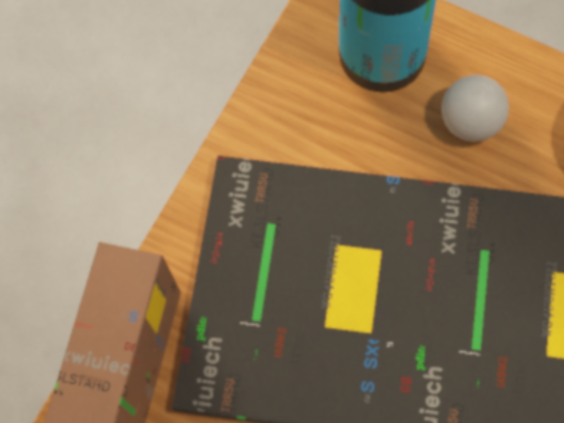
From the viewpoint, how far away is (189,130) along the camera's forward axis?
153.7cm

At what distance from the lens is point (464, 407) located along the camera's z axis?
2.082 ft

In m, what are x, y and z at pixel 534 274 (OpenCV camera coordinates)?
(0.157, 0.039, 0.661)

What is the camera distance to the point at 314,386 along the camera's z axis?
0.64m

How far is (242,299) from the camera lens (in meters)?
0.66

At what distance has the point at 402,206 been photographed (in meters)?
0.68

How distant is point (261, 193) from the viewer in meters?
0.69

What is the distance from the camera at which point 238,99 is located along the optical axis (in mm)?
722

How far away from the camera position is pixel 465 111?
0.67 meters

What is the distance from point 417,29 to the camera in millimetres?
651
